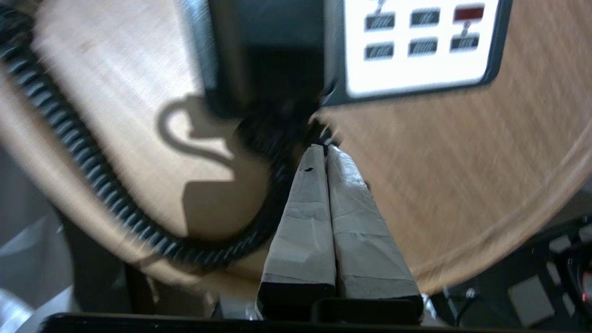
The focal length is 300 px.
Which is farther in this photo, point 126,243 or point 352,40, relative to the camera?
point 126,243

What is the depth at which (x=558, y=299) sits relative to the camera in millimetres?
399

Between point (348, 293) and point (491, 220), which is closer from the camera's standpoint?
point (348, 293)

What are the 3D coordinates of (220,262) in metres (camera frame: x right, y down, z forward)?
(-0.045, 0.056, 0.178)

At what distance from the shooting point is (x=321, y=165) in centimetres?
12.0

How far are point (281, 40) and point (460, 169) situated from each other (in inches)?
5.80

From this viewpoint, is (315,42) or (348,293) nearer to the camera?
(348,293)

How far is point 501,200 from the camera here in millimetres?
215

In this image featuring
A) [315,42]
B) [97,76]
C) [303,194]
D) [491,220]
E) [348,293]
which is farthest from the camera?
[491,220]

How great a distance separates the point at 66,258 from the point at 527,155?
1.928 feet

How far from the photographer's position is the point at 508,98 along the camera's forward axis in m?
0.19

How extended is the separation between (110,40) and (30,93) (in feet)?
0.15

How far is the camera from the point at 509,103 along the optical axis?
0.19 metres

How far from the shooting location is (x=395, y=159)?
0.614 ft

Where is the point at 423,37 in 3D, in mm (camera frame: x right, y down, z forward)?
(57, -59, 133)

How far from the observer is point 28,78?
0.14 m

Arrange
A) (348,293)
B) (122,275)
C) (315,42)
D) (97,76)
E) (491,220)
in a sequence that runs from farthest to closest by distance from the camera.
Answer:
1. (122,275)
2. (491,220)
3. (97,76)
4. (315,42)
5. (348,293)

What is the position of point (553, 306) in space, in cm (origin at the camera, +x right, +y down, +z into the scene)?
(34.6, 18.4, 39.9)

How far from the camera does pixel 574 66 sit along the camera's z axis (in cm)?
19.2

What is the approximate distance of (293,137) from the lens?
15.8 cm

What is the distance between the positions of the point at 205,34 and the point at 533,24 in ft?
0.63

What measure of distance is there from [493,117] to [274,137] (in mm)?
143

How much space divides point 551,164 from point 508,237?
0.06 meters
